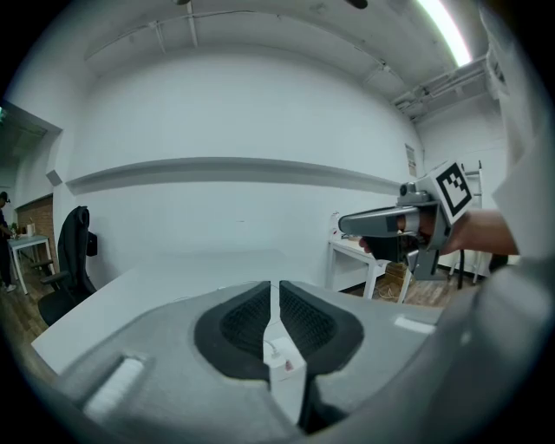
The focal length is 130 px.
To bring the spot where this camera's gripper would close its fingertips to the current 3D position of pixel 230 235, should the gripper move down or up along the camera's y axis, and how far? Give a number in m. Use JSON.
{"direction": "down", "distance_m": 0.080}

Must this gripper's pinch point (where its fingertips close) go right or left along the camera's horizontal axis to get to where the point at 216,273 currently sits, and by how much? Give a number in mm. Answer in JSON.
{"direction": "left", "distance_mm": 337}

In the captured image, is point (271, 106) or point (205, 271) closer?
point (205, 271)

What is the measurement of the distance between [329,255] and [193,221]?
1.40 metres

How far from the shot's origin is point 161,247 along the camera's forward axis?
3.139ft

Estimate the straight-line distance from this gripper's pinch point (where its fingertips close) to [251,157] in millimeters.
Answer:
1029

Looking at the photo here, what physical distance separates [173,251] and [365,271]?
7.765ft

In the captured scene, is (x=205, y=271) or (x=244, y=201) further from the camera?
(x=244, y=201)

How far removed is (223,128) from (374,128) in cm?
185.9

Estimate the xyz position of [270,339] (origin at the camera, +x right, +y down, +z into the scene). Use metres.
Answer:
(-0.015, 0.288, 0.251)

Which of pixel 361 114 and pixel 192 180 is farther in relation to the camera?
pixel 361 114

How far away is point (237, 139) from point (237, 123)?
0.15 meters

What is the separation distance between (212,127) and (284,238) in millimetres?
1155

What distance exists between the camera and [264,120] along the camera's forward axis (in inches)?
37.86

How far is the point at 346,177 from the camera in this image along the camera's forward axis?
4.541ft

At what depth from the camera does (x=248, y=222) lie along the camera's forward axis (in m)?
1.15

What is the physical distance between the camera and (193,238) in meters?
1.03

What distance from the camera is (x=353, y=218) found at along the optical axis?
15.9 centimetres

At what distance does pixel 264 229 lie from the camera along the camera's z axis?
1188 mm

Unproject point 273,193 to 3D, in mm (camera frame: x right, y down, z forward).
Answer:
(-33, -244, 1186)

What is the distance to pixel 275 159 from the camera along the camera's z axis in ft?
3.34

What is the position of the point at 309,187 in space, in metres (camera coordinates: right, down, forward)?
(0.320, -0.328, 1.271)

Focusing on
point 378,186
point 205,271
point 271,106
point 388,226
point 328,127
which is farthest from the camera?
point 378,186

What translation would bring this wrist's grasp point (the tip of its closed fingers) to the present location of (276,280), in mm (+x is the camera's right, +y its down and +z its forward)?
(-13, 238, 490)

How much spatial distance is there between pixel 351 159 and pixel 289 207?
862mm

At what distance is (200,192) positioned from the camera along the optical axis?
1029 millimetres

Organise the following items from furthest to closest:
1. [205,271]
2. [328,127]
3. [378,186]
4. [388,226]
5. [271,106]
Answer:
[378,186]
[328,127]
[271,106]
[205,271]
[388,226]
